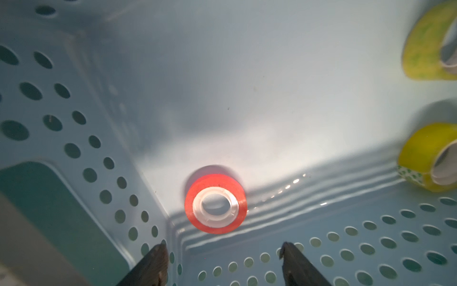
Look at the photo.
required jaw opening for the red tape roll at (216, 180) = 54 millimetres
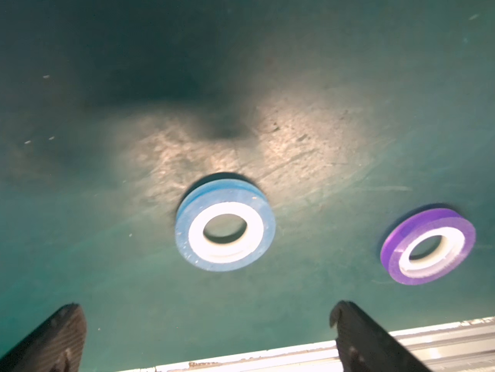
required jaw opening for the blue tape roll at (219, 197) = 55 millimetres
